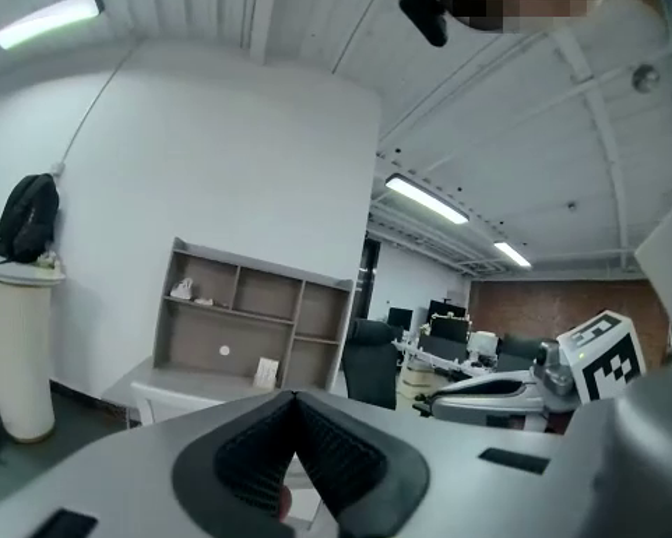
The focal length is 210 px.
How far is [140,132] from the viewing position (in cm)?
76.8

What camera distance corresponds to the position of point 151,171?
79.9cm

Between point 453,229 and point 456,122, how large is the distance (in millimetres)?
2509

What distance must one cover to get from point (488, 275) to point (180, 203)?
638.8cm

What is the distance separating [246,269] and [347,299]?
21.02 inches

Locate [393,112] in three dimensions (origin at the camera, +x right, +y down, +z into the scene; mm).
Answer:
(578, -1460, 1766)

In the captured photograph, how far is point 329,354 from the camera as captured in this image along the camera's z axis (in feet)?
3.586

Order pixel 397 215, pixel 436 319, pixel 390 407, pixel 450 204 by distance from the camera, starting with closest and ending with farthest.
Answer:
pixel 390 407 < pixel 450 204 < pixel 436 319 < pixel 397 215

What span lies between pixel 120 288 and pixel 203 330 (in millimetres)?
483

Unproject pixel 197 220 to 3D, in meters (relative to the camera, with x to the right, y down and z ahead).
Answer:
(-0.673, -0.258, 0.895)

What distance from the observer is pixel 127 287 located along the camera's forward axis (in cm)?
71.8

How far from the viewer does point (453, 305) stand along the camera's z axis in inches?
193.21

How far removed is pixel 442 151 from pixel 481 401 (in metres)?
2.596

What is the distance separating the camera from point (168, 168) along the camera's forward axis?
83.9 centimetres

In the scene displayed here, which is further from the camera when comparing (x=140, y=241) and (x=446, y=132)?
(x=446, y=132)

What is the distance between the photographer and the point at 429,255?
482.8 cm

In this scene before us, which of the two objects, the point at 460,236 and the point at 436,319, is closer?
the point at 436,319

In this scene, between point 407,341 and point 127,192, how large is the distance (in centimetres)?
381.4

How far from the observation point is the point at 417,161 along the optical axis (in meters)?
2.356

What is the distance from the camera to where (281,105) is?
1129 mm

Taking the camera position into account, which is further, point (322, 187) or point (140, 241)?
point (322, 187)

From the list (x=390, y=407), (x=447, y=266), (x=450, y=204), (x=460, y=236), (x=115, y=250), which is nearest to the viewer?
(x=115, y=250)

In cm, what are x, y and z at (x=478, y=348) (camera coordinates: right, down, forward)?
(181.4, 94.4, 235.3)
